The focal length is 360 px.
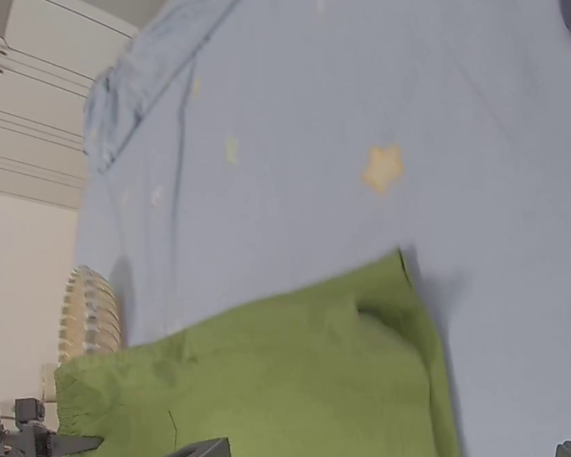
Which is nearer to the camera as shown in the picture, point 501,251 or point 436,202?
point 501,251

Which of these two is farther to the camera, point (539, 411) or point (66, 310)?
point (66, 310)

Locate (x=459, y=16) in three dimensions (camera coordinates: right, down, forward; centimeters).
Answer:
(11.3, -15.5, 21.6)

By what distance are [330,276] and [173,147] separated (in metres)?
0.426

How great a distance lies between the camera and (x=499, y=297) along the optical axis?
0.504 ft

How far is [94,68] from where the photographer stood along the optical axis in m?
1.365

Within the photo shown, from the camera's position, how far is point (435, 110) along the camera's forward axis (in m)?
0.213

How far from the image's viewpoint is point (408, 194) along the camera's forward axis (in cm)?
21.4

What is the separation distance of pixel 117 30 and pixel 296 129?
4.128 ft

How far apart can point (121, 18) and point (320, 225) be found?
131.8cm

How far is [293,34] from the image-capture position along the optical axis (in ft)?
1.261

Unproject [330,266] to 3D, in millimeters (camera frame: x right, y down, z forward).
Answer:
(32, 27, 252)

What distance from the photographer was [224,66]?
515 mm

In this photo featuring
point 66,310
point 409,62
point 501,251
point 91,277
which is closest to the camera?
point 501,251

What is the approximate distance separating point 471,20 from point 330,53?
14.0 centimetres

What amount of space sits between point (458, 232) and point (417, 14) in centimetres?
18.4

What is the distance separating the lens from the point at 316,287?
0.255m

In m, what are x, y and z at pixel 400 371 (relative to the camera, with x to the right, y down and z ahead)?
(0.063, 0.081, 0.184)

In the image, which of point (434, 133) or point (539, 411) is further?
point (434, 133)

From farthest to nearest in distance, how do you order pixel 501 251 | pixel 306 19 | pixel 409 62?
pixel 306 19 > pixel 409 62 > pixel 501 251

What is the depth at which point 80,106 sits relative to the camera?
1557mm

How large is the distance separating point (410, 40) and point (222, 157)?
251 millimetres

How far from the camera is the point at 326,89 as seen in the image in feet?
1.010
